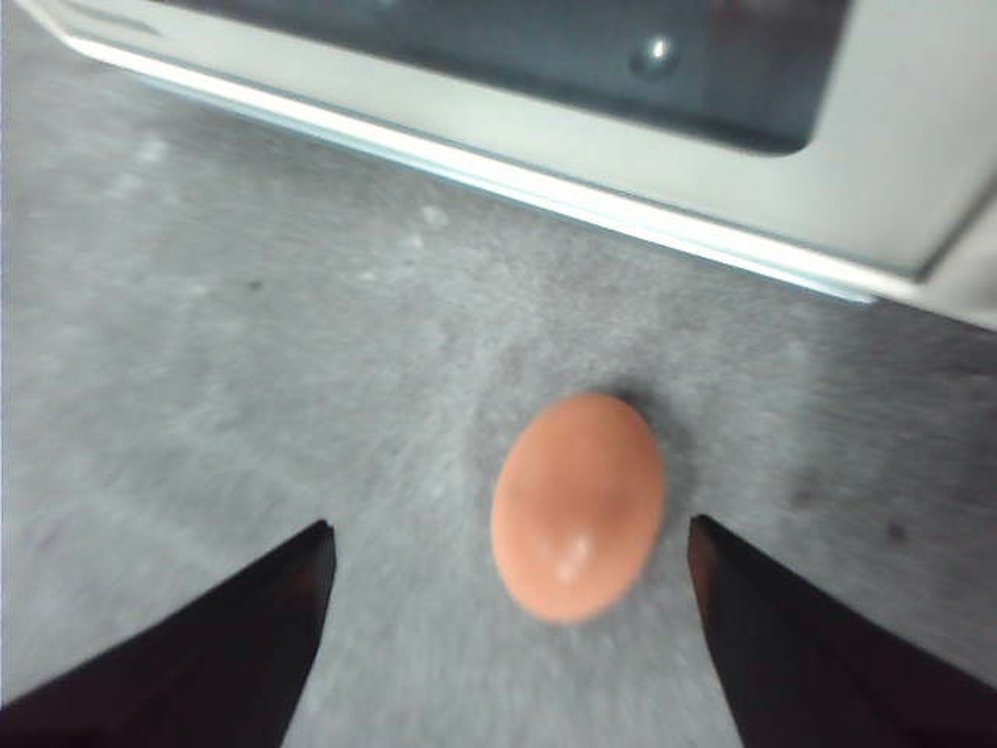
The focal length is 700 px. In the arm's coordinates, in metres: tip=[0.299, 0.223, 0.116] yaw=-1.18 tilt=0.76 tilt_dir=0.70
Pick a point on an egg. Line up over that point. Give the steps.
Egg: at (577, 505)
Where the gripper would land: (570, 564)
Offset right in the picture ≈ 0.002 m
Offset up in the picture ≈ 0.013 m
Picture right, in the arm's axes = (cos(yaw), sin(yaw)) = (cos(-1.18), sin(-1.18)) = (0.381, -0.925)
Picture up, in the arm's axes = (-sin(yaw), cos(yaw)) = (0.925, 0.381)
Move = offset right × picture right + offset up × picture up = 0.002 × (0.381, -0.925) + 0.013 × (0.925, 0.381) = (0.013, 0.003) m
Goal = tip + move = (0.299, 0.223) + (0.013, 0.003) = (0.312, 0.226) m
Distance to move = √(0.013² + 0.003²) = 0.013 m
Already lined up (within 0.02 m)? 0.013 < 0.02, so yes
